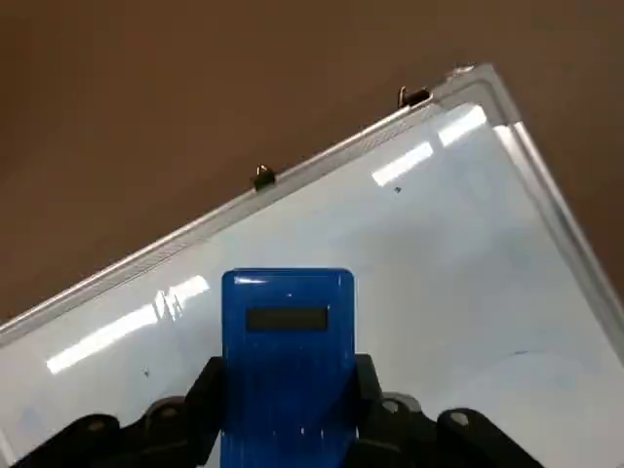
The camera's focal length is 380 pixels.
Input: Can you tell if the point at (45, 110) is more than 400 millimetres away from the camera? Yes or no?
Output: No.
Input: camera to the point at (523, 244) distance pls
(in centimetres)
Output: Roughly 26 centimetres.
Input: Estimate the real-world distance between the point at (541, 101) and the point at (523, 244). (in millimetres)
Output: Roughly 105 millimetres.
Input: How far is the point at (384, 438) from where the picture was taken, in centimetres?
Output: Roughly 9 centimetres.
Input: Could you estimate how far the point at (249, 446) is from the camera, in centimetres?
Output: Roughly 13 centimetres.
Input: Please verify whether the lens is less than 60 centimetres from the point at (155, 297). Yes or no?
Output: Yes.
